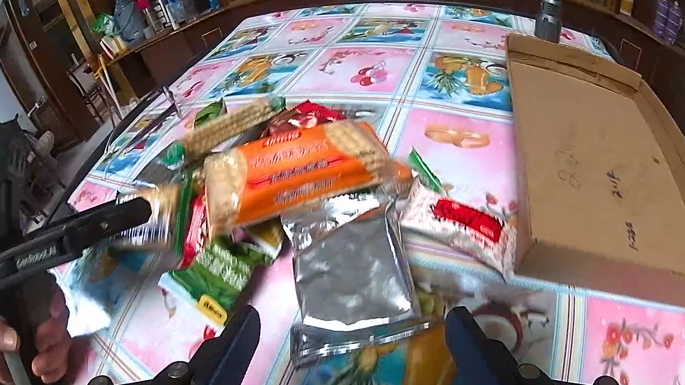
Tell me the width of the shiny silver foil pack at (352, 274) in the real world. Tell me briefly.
About 57 millimeters, judging by the image.
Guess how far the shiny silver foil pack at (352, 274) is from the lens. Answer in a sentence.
I'd say 145 millimeters.
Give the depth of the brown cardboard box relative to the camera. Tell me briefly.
Depth: 161 millimeters.
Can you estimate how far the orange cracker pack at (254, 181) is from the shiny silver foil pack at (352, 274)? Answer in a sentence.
They're about 75 millimeters apart.
